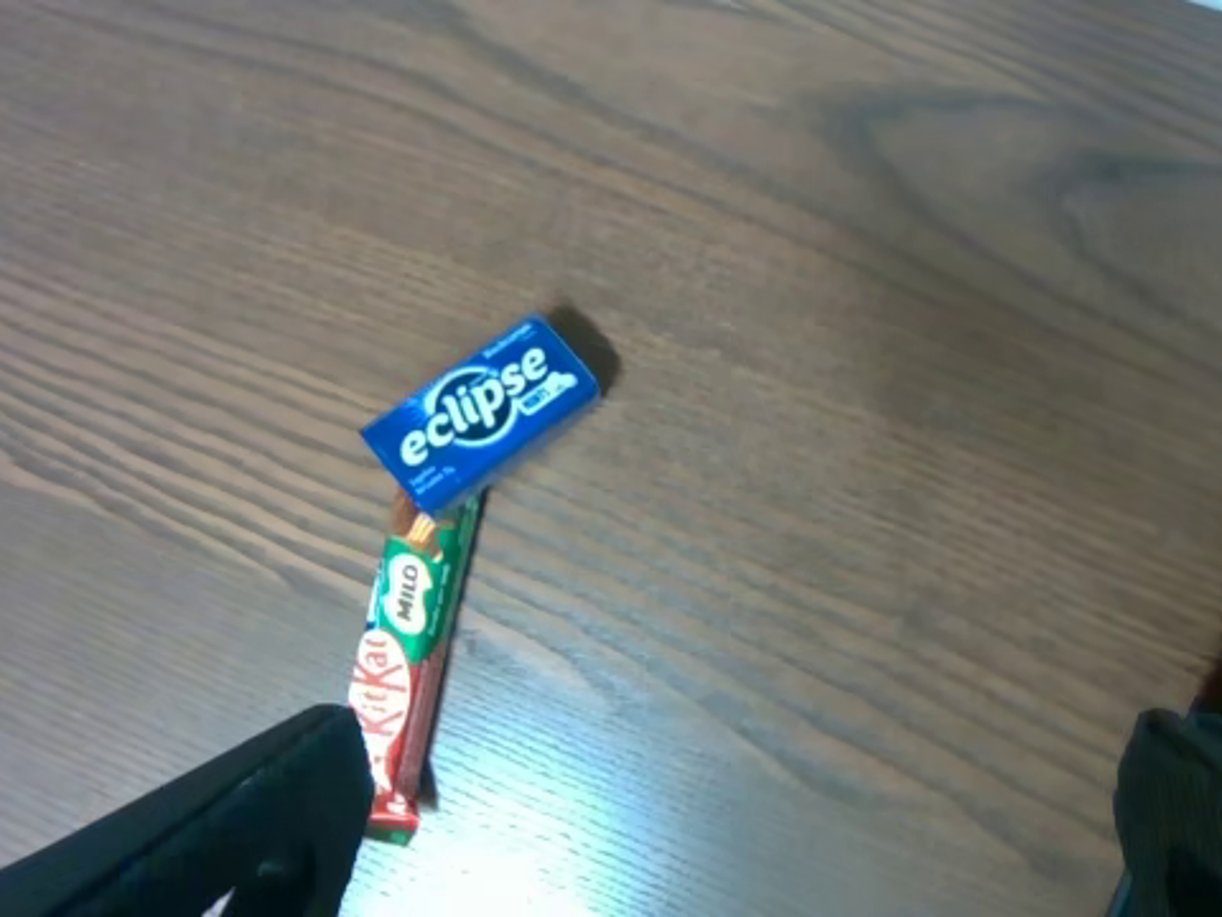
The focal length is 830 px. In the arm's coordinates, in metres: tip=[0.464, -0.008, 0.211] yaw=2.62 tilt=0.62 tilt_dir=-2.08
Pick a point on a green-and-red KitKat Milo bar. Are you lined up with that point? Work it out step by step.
Green-and-red KitKat Milo bar: pixel (393, 691)
Going straight down, the gripper lands at: (738, 646)
Gap right in the image ≈ -0.122 m
Gap up in the image ≈ -0.017 m
Image right, in the arm's axes = (cos(yaw), sin(yaw)) = (cos(2.62), sin(2.62)) = (-0.867, 0.498)
Image up, in the arm's axes = (-sin(yaw), cos(yaw)) = (-0.498, -0.867)
Move = gap right * image right + gap up * image up = -0.122 * (-0.867, 0.498) + (-0.017) * (-0.498, -0.867) = (0.114, -0.046) m
Target = tip + move = (0.464, -0.008) + (0.114, -0.046) = (0.578, -0.054) m
Length of the move = sqrt(0.114^2 + (-0.046)^2) = 0.123 m
Lined up (within 0.02 m)? 0.123 >= 0.02, so no
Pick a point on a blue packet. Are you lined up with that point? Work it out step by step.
Blue packet: pixel (462, 429)
Going straight down, the gripper lands at: (738, 646)
Gap right in the image ≈ -0.097 m
Gap up in the image ≈ 0.075 m
Image right, in the arm's axes = (cos(yaw), sin(yaw)) = (cos(2.62), sin(2.62)) = (-0.867, 0.498)
Image up, in the arm's axes = (-sin(yaw), cos(yaw)) = (-0.498, -0.867)
Move = gap right * image right + gap up * image up = -0.097 * (-0.867, 0.498) + 0.075 * (-0.498, -0.867) = (0.047, -0.113) m
Target = tip + move = (0.464, -0.008) + (0.047, -0.113) = (0.511, -0.121) m
Length of the move = sqrt(0.047^2 + (-0.113)^2) = 0.122 m
Lined up (within 0.02 m)? 0.122 >= 0.02, so no
